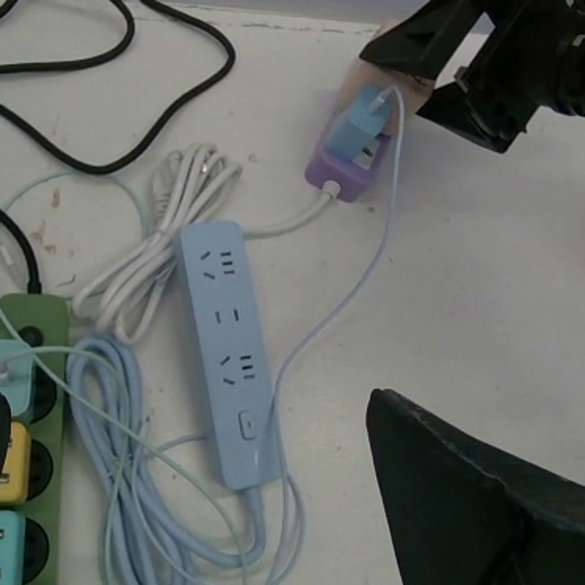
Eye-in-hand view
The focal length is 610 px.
Should I tell a person facing the camera to turn to their left from the blue power strip @ (x=229, y=348) to find the green power strip @ (x=54, y=447)?

no

For someone standing across from the camera and looking straight back at it, is the green power strip @ (x=54, y=447) to the right or left of the blue power strip @ (x=229, y=348)?

right

If the items were numbered upward starting from the bottom of the picture, which of the green power strip @ (x=54, y=447) or the blue power strip @ (x=229, y=348) gets the smaller number?

the green power strip

